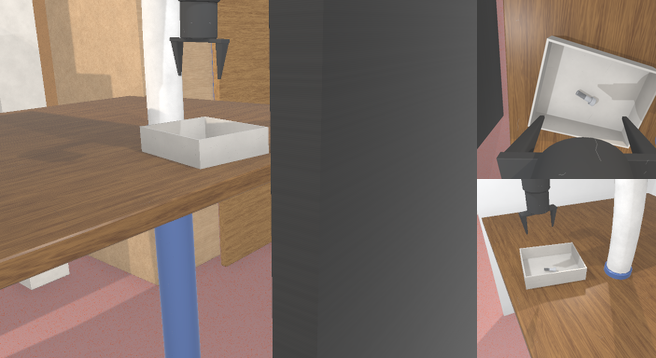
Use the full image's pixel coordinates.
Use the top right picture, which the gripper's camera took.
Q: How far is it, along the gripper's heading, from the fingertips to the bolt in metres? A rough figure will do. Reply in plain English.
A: In the pointing direction, the distance still to close between the jaws and the bolt is 0.12 metres.
